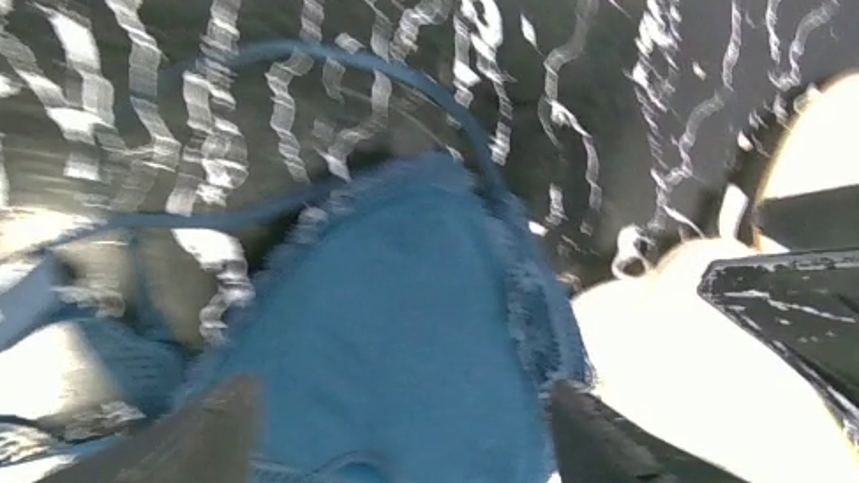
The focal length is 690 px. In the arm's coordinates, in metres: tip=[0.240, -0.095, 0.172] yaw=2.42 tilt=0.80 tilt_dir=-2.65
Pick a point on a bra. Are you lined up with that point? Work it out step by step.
Bra: pixel (404, 335)
Going straight down, the gripper lands at: (298, 308)
Error right in the picture ≈ 0.042 m
Error up in the picture ≈ -0.011 m
Picture right, in the arm's axes = (cos(yaw), sin(yaw)) = (cos(2.42), sin(2.42)) = (-0.751, 0.661)
Picture up, in the arm's axes = (-sin(yaw), cos(yaw)) = (-0.661, -0.751)
Move = error right · picture right + error up · picture up = 0.042 · (-0.751, 0.661) + (-0.011) · (-0.661, -0.751) = (-0.024, 0.036) m
Target = tip + move = (0.240, -0.095) + (-0.024, 0.036) = (0.216, -0.059) m
Distance to move = √((-0.024)² + 0.036²) = 0.043 m
Lined up (within 0.02 m)? 0.043 ≥ 0.02, so no
